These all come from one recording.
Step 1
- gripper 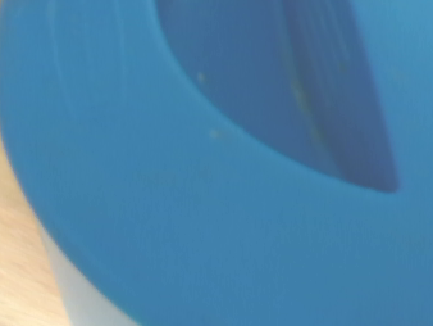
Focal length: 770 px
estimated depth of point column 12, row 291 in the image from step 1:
38.2 cm
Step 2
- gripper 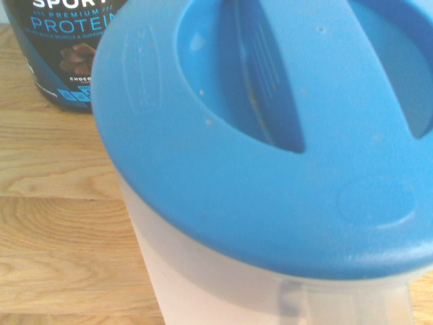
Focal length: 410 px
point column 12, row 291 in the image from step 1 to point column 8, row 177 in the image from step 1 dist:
5.6 cm
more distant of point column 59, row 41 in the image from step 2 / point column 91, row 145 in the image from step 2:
Point column 91, row 145 in the image from step 2
